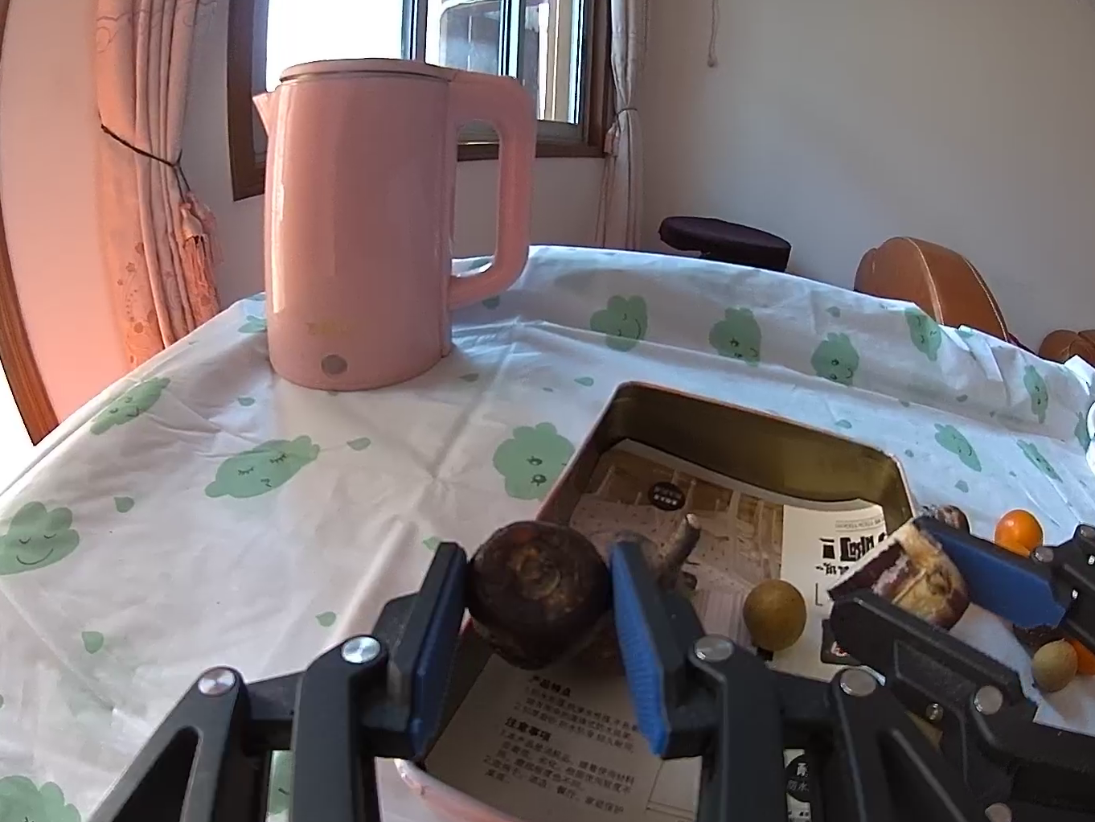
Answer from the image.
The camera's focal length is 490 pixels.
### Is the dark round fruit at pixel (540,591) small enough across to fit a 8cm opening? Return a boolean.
True

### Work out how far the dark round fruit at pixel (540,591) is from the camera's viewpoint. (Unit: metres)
The depth is 0.110m.

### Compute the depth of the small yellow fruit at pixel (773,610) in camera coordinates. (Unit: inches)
The depth is 6.0in.

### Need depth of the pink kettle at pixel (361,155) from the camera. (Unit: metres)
0.242m from the camera.

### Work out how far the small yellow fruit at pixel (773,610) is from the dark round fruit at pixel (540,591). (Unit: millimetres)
My estimate is 98mm.

